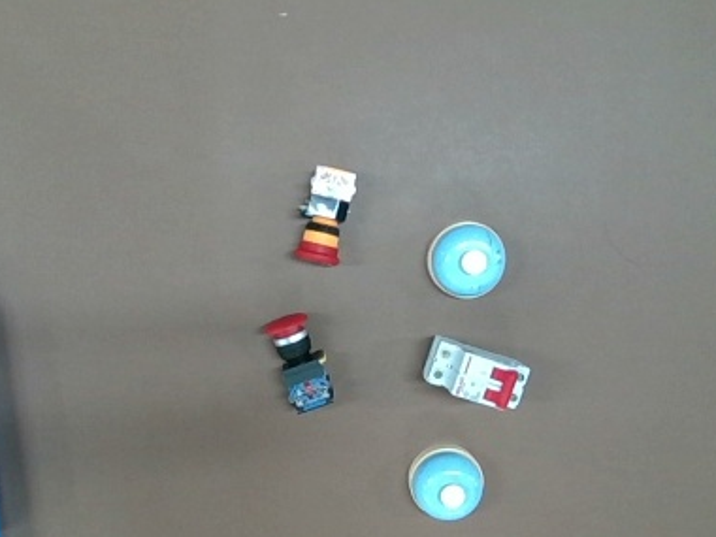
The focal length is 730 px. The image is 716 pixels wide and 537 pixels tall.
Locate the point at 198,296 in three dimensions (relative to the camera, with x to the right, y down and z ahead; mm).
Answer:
(-136, 24, 615)

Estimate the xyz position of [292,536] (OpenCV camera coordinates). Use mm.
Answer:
(-58, 239, 634)

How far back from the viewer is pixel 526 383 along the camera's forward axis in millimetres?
633

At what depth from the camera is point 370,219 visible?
617 mm

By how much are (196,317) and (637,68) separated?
41.9 cm

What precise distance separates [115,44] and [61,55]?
0.046 metres

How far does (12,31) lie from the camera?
593mm

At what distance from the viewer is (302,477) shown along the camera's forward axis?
24.82 inches

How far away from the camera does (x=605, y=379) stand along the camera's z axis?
2.083 ft

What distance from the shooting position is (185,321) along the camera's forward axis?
616 mm

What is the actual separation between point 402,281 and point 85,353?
0.913ft

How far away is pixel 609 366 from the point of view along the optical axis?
63.4 centimetres

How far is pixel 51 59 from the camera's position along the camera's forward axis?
596 mm

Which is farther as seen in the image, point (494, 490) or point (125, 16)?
point (494, 490)

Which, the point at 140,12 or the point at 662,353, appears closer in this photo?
the point at 140,12

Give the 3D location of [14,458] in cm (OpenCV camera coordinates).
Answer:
(-30.3, 16.7, 61.7)

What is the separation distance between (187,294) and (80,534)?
23.8cm

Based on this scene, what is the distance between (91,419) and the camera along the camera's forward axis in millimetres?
618

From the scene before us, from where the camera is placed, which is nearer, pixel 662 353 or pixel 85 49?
pixel 85 49

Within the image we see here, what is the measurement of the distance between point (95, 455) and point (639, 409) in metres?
0.478

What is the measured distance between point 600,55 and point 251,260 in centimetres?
33.2
